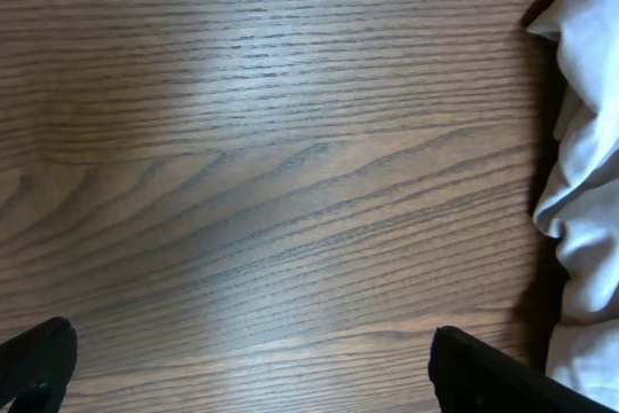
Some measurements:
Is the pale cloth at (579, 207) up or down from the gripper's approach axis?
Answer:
down
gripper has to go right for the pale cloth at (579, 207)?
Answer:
yes
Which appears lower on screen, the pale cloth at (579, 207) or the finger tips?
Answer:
the finger tips
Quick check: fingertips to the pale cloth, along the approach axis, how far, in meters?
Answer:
0.127
